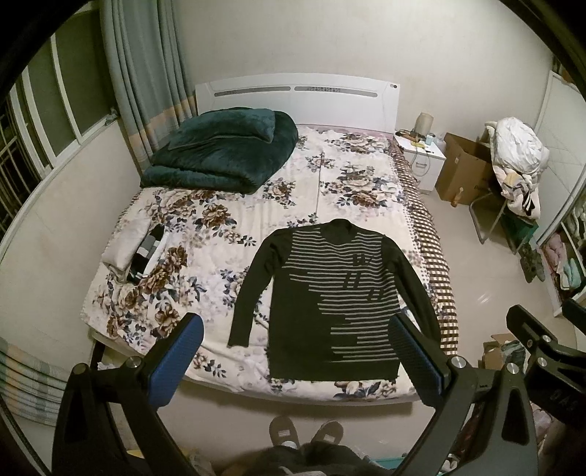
point [300, 323] camera depth (cm) ... 68.5
camera range to the dark long-sleeved sweater at [332, 297] (cm) ... 73.2
sensor-to-white nightstand at [421, 157] distance (cm) ... 148.9
point [208, 110] camera depth (cm) ... 159.6
the folded dark green blanket at [223, 150] distance from viewpoint (cm) ... 105.6
range offset the headboard at [297, 99] behind the bed at [300, 190] (cm) ... 41.8
